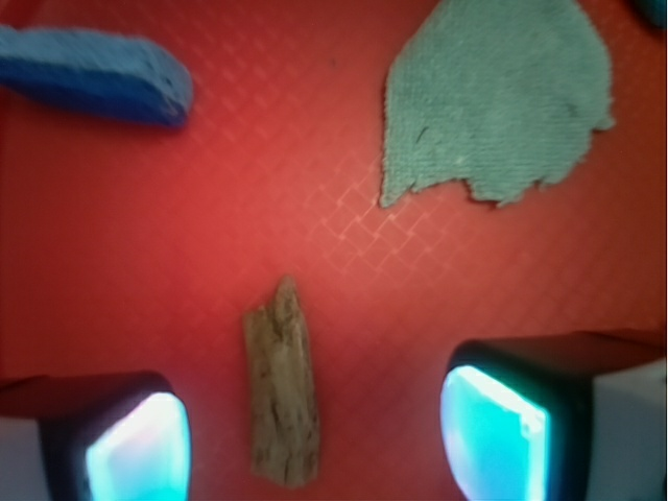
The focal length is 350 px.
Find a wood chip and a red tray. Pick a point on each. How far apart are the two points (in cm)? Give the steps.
Wood chip: pixel (286, 423), depth ≈ 10.3 cm
Red tray: pixel (142, 234), depth ≈ 11.9 cm
Gap in the image plane ≈ 7.8 cm
Depth gap = 11.9 − 10.3 = 1.6 cm
Total distance = √(gap in the image plane² + depth gap²) = √(7.8² + 1.6²) = 8.0 cm
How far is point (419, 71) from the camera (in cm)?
11.7
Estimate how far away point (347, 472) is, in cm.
11.4
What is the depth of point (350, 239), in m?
0.12
